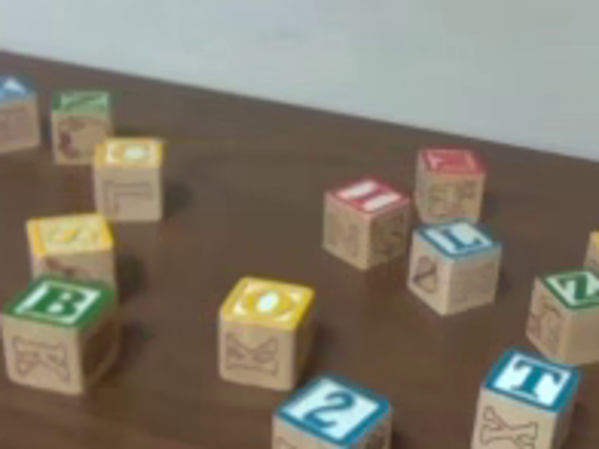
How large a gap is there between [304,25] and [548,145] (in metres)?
0.165

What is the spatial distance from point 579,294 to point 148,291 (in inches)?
7.28

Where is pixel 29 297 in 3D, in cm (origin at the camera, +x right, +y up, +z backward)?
(-9.5, -2.8, -39.1)

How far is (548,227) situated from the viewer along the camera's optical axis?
1.684 feet

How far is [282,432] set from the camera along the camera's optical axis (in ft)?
1.083

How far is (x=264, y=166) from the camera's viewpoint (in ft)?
1.864

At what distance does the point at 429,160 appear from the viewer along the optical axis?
1.673 feet

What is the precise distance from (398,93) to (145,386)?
0.966 ft

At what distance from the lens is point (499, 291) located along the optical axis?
0.455 m

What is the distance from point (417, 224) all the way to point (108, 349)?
0.178m

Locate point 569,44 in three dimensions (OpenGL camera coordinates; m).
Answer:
(0.158, 0.106, -0.571)

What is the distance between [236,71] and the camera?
0.653 meters

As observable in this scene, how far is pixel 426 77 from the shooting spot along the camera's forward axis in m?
0.611

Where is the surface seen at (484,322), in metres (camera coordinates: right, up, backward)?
(0.082, -0.043, -0.434)

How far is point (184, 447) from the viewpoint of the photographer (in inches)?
14.26

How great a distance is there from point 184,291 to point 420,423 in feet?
0.427

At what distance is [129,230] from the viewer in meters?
0.500

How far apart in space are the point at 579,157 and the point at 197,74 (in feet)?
0.806
